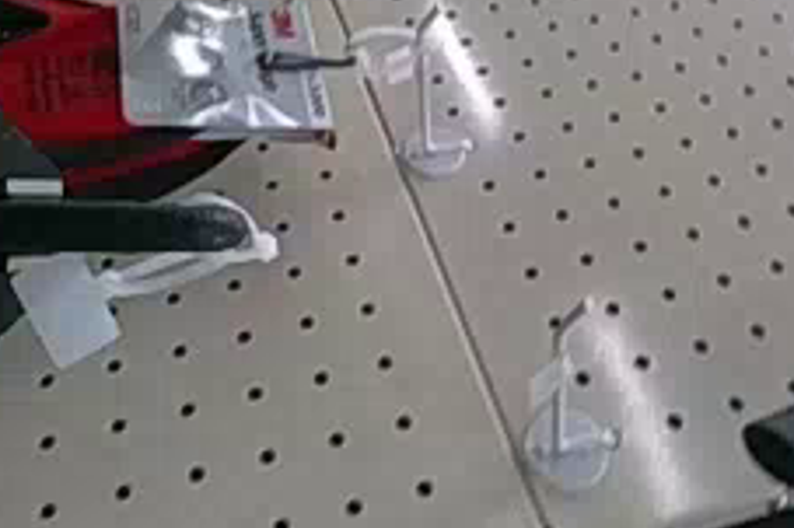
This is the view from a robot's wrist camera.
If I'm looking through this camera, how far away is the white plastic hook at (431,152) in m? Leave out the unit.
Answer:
0.410
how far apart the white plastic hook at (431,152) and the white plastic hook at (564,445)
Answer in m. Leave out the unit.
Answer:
0.171
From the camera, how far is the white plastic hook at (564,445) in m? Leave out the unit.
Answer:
0.305
